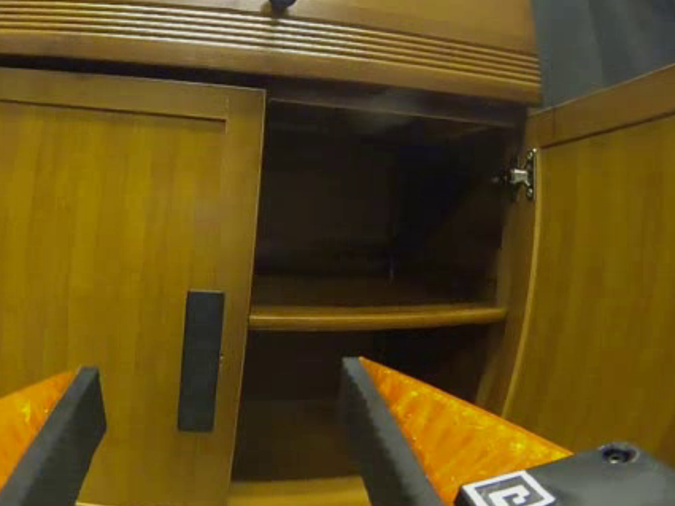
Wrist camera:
1. How far from the camera would you say the surface at (291,346) is? (in inches)
33.0 inches
2. How far from the camera would you say the surface at (467,295) is? (in inches)
23.2 inches
3. How far from the camera would you say the surface at (256,194) is? (in inches)
16.2 inches
4. How far from the camera would you say the surface at (369,341) is? (in inches)
34.3 inches
5. How far from the camera would you say the surface at (240,276) is? (in inches)
16.4 inches
6. How far from the camera would you say the surface at (531,318) is? (in inches)
18.6 inches
7. What's the distance from my viewpoint to the surface at (134,403)? (in inches)
16.1 inches
